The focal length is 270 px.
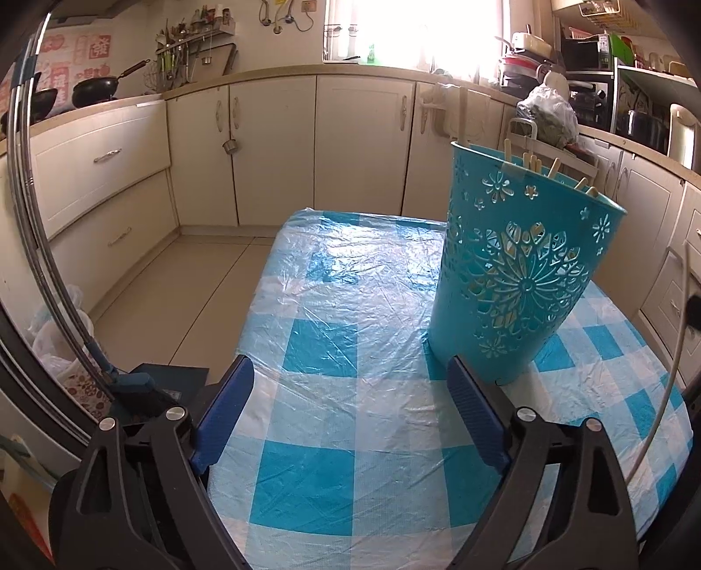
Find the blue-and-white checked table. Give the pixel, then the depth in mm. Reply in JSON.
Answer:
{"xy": [333, 351], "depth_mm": 207}

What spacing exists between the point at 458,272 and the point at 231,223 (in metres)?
1.241

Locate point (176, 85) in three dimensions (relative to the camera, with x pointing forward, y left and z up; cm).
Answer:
(101.3, 101.5, 117.9)

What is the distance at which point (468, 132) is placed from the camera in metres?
0.761

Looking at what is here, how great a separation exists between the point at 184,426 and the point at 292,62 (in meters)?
1.684

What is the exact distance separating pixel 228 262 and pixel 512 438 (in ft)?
3.834

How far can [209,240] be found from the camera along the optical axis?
3.966ft

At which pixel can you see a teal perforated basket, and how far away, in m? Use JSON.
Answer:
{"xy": [517, 272], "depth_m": 0.122}

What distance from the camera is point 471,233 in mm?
138

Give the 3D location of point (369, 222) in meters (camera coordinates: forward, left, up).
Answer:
(0.394, -0.032, 0.094)

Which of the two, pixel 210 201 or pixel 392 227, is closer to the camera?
pixel 392 227

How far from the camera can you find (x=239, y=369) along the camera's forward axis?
0.101m

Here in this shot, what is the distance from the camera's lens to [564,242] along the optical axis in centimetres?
9.9

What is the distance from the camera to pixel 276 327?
8.73 inches

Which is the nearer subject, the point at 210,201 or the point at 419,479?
the point at 419,479

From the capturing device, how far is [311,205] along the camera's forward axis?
111.5 centimetres

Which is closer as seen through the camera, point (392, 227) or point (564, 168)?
point (392, 227)

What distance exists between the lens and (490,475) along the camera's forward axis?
0.122 meters

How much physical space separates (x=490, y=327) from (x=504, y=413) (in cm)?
9.0
